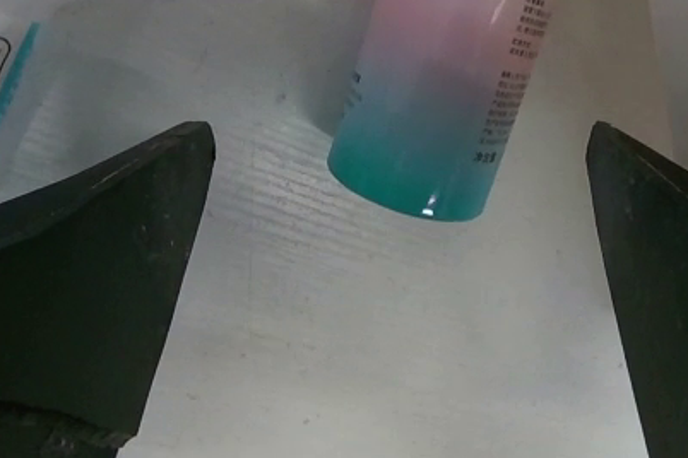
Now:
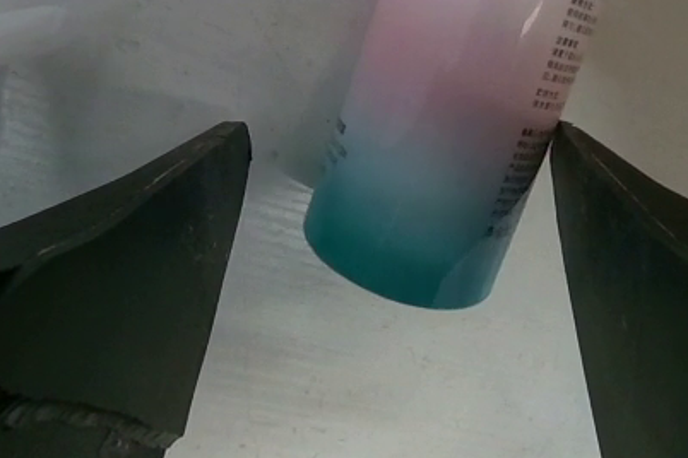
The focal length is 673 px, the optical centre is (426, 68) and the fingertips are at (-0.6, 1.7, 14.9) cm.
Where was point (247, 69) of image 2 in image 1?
[265, 23]
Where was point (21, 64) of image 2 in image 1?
[82, 4]
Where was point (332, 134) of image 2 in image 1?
[349, 83]
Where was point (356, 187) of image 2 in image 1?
[371, 127]
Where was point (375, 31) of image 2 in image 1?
[380, 2]
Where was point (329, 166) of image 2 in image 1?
[347, 110]
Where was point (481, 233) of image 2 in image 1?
[472, 157]
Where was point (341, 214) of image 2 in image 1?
[359, 145]
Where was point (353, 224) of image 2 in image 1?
[369, 154]
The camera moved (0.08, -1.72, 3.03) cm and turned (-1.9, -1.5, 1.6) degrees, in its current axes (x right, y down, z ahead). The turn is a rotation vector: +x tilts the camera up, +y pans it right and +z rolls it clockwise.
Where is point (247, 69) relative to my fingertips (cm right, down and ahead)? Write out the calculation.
Same point in image 1: (265, 23)
Lens distortion: small
Without the rotation = (265, 23) rotated by (1.9, 1.5, -1.6) degrees = (282, 5)
Disparity in y = 5 - 69 = -64 px
Pixels from centre = 5 - 68 = -63 px
Depth = (focal length · move down - pixels from centre · move ahead) / disparity = (673 · (-1.72) - (-63) · 3.03) / (-64) = (-1157.56 - (-190.89)) / (-64) = -966.67 / (-64) = 15.1 cm
Right of the camera = (x - centre x) · depth / focal length = (247 - 426) · 15.1 / 673 = -4.0 cm
Down from the camera = (y - centre y) · depth / focal length = (69 - 68) · 15.1 / 673 = 0.0 cm
From the fingertips = (right, down, depth) - fingertips = (-4.0, 0.0, 15.1) - (-0.6, 1.7, 14.9) = (-3.4, -1.7, 0.2) cm
Between the fingers? maybe
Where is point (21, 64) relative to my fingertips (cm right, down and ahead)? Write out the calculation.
Same point in image 1: (82, 4)
Lens distortion: small
Without the rotation = (82, 4) rotated by (1.9, 1.5, -1.6) degrees = (101, -8)
Disparity in x = 101 - 21 = 80 px
Pixels from centre = 101 - 426 = -325 px
Depth = (focal length · move right - pixels from centre · move ahead) / disparity = (673 · 0.08 - (-325) · 3.03) / 80 = (53.84 - (-984.75)) / 80 = 1038.59 / 80 = 13.0 cm
Right of the camera = (x - centre x) · depth / focal length = (21 - 426) · 13.0 / 673 = -7.8 cm
Down from the camera = (y - centre y) · depth / focal length = (64 - 68) · 13.0 / 673 = -0.1 cm
From the fingertips = (right, down, depth) - fingertips = (-7.8, -0.1, 13.0) - (-0.6, 1.7, 14.9) = (-7.2, -1.8, -1.9) cm
Between the fingers? no
